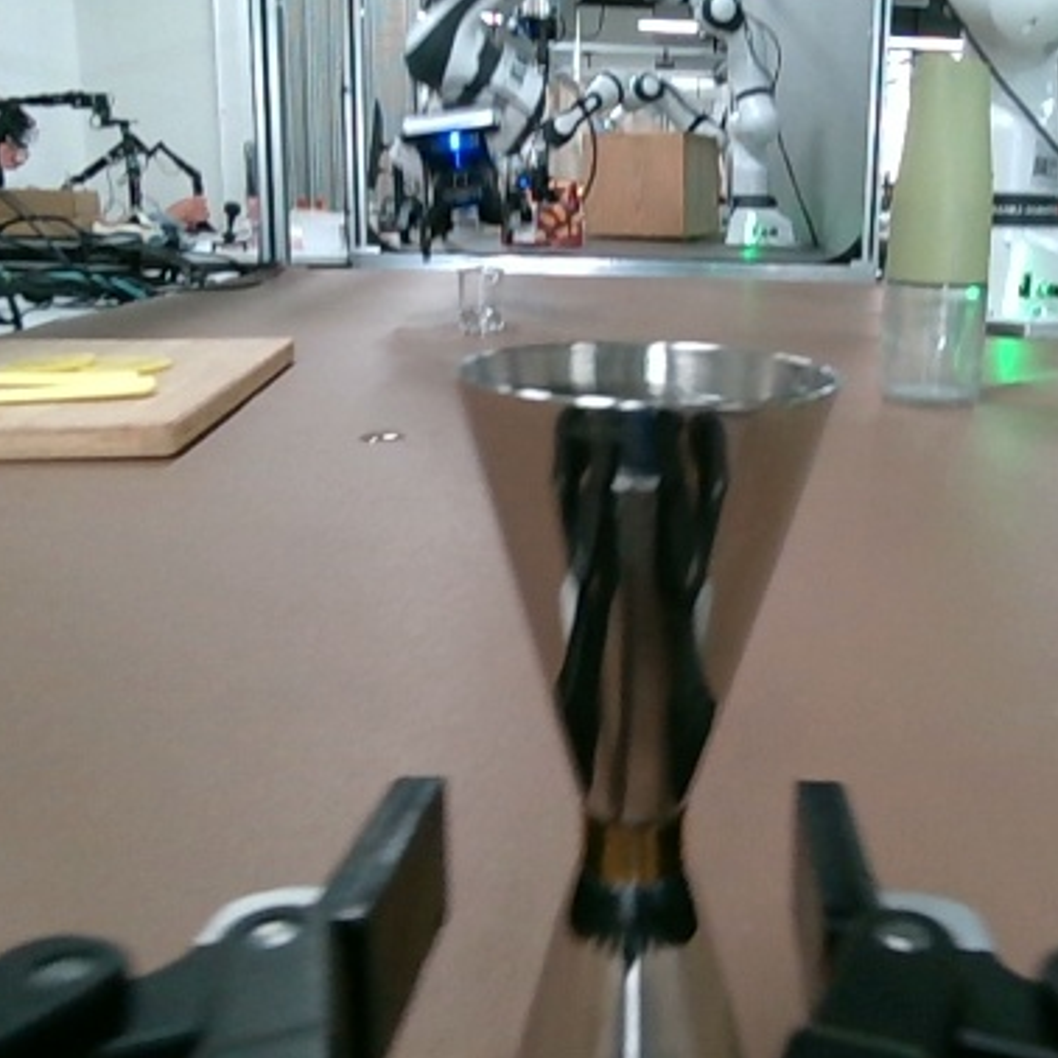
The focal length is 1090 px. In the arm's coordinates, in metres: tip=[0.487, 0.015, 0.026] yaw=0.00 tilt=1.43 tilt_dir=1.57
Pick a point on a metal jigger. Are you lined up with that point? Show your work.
Metal jigger: pixel (642, 466)
Where the gripper would land if it went straight down: (620, 1051)
Offset right in the image ≈ 0.005 m
Offset up in the image ≈ -0.023 m (measured parallel to the ground, though from here the point appears above the landing spot)
Image right, in the arm's axes = (cos(yaw), sin(yaw)) = (cos(0.00), sin(0.00)) = (1.000, 0.000)
Image up, in the arm's axes = (-sin(yaw), cos(yaw)) = (0.000, 1.000)
Move = offset right × image right + offset up × image up = 0.005 × (1.000, 0.000) + (-0.023) × (0.000, 1.000) = (0.005, -0.023) m
Goal = tip + move = (0.487, 0.015) + (0.005, -0.023) = (0.492, -0.008) m
Distance to move = √(0.005² + (-0.023)²) = 0.024 m
Lined up (within 0.02 m)? 0.024 ≥ 0.02, so no
